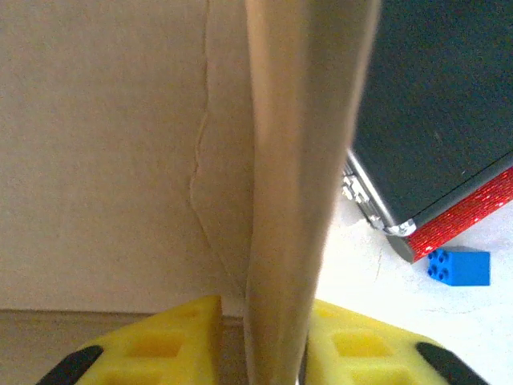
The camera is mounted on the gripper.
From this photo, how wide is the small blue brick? about 3.3cm
